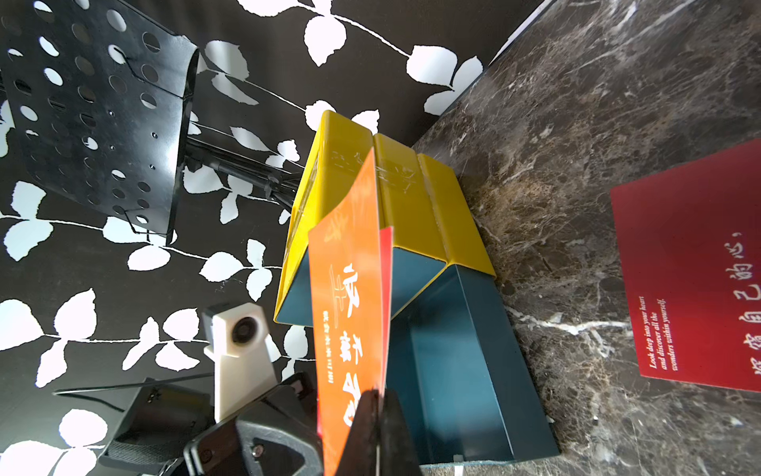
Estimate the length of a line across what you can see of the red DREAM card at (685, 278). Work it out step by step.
Physical size ≈ 14.0 cm
Opposite edges: (685, 164), (685, 381)
Apparent size = 381 - 164 = 217 px
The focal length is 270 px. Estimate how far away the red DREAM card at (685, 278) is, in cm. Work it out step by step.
Depth = focal length × physical size / apparent size = 270 × 14.0 / 217 = 17.4 cm
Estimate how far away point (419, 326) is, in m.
0.427
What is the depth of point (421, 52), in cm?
45.8
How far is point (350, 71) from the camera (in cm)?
50.7
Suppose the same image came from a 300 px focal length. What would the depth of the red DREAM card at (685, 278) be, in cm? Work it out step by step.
Depth = focal length × physical size / apparent size = 300 × 14.0 / 217 = 19.4 cm
